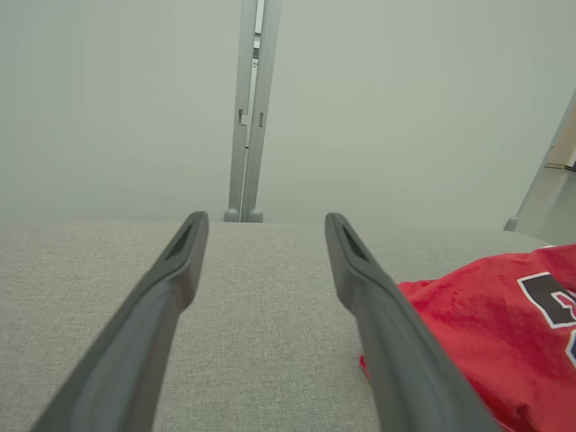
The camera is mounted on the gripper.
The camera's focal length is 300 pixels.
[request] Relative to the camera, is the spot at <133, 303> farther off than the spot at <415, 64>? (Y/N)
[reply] N
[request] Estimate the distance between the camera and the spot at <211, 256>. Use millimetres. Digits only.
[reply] 362
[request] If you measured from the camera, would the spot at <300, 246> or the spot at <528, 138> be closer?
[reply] spot at <300, 246>
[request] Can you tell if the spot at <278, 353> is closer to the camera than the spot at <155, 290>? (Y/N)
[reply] N
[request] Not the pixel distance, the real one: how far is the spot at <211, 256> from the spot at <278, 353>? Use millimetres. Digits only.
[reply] 154
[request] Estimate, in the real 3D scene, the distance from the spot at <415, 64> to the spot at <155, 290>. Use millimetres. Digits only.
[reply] 866
